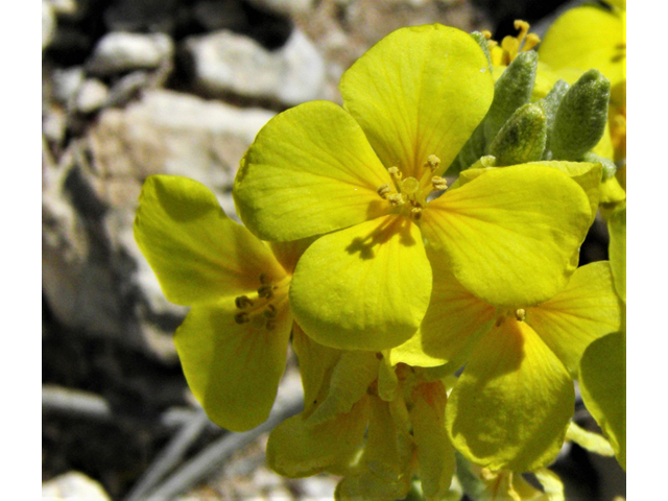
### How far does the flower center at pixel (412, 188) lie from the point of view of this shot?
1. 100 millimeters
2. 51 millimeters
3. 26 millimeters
2.

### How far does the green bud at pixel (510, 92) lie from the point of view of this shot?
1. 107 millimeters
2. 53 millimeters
2.

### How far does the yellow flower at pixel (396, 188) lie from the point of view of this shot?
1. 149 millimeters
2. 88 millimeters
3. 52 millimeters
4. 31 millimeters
3.

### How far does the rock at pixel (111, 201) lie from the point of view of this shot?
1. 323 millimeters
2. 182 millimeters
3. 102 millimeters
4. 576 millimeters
3.

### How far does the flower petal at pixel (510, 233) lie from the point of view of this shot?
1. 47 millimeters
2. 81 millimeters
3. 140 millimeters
1.

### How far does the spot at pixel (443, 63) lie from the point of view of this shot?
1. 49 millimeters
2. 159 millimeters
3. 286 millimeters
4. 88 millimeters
1.

